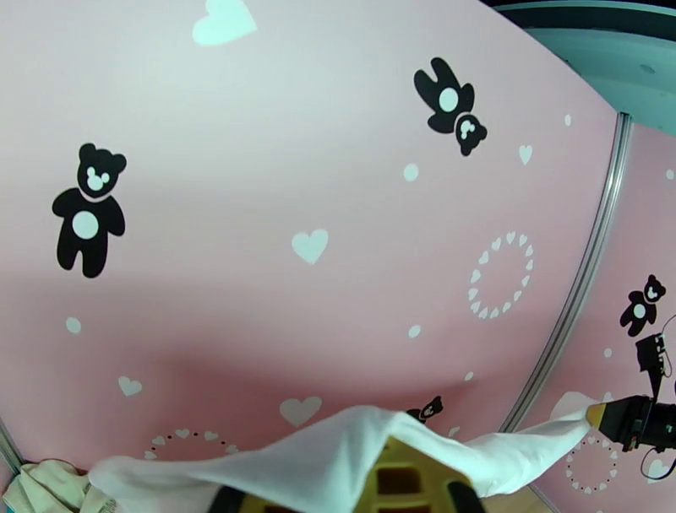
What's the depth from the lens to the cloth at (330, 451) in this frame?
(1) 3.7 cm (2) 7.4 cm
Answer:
(2)
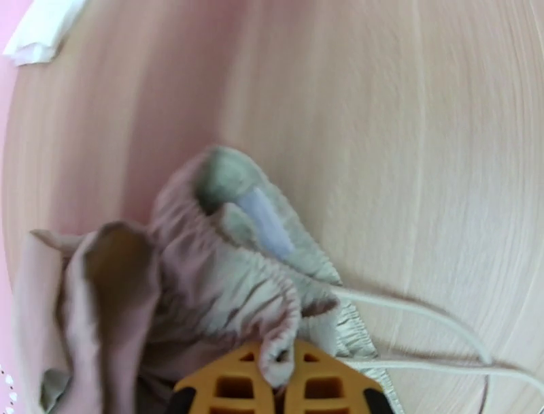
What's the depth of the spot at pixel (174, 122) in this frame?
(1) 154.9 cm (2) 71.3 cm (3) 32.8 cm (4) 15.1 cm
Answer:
(4)
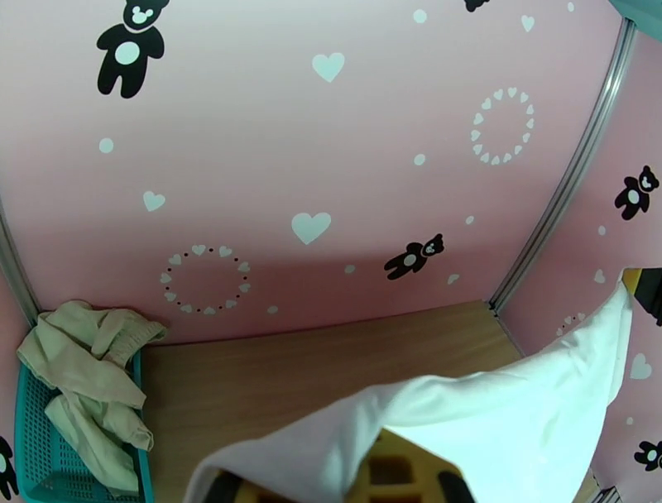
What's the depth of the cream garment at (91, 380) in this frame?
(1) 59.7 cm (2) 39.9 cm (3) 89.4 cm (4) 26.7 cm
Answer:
(2)
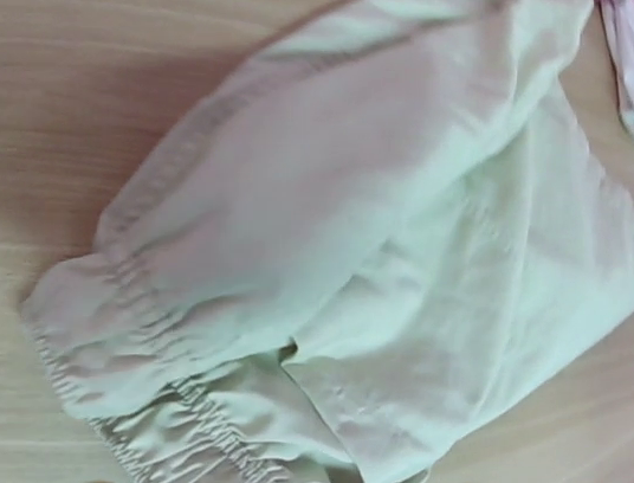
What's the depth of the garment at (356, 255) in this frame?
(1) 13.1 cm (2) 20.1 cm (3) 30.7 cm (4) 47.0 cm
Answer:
(2)
